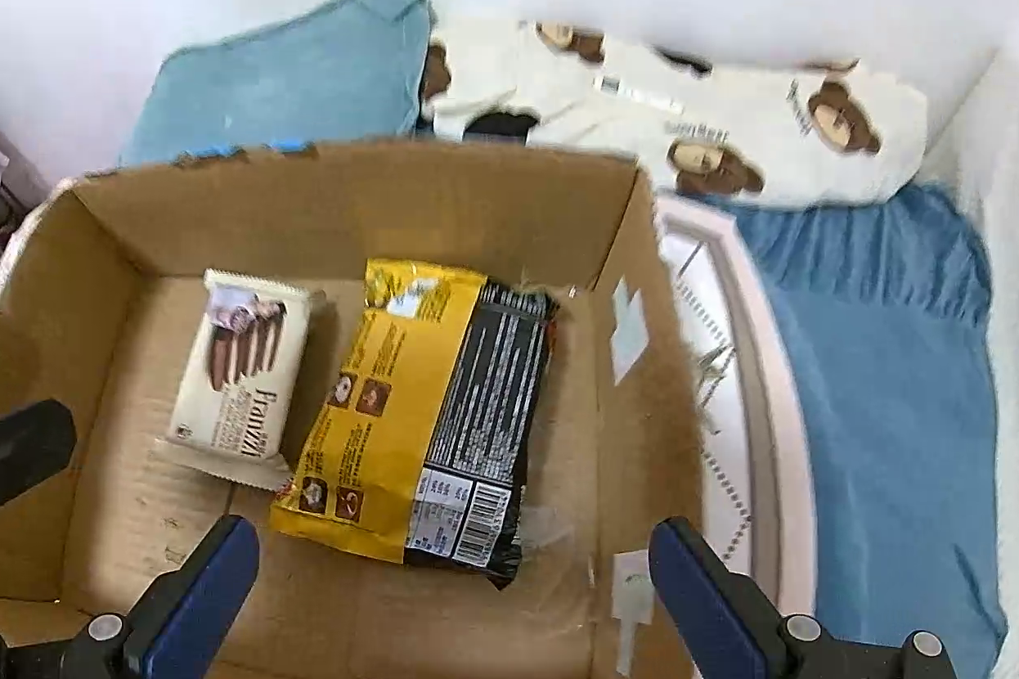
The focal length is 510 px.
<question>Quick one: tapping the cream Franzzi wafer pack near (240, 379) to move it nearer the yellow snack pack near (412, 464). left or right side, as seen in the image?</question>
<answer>Left.</answer>
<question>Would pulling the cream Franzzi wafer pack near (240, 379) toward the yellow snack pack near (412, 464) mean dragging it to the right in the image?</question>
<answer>Yes.</answer>
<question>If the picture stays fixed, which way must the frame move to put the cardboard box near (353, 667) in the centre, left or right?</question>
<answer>Left.</answer>
